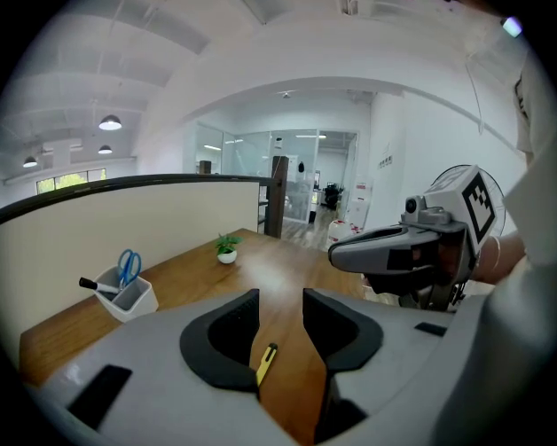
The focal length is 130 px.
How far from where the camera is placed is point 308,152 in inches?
117.77

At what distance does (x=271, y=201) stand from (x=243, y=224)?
693 millimetres

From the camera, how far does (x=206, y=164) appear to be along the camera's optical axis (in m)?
1.91

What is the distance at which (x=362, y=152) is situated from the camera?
244.0 centimetres

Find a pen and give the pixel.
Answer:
[93,285]

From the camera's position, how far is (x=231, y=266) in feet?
1.34

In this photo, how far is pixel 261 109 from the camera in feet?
9.62

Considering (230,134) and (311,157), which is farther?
(230,134)

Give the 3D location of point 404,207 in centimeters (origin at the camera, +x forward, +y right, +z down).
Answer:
(93.9, 113.2, -14.6)

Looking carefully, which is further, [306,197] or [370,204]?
[306,197]

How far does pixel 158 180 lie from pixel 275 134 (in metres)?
3.52

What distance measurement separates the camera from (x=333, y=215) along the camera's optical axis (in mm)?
4332

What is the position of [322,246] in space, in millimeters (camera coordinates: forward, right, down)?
(2227, 758, 415)

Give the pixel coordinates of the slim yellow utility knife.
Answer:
[265, 362]

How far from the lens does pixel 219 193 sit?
60.1 centimetres

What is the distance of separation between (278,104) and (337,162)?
7.719ft

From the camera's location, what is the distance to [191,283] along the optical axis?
0.31 meters

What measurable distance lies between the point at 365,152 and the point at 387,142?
1228 millimetres

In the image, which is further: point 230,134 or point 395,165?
point 230,134
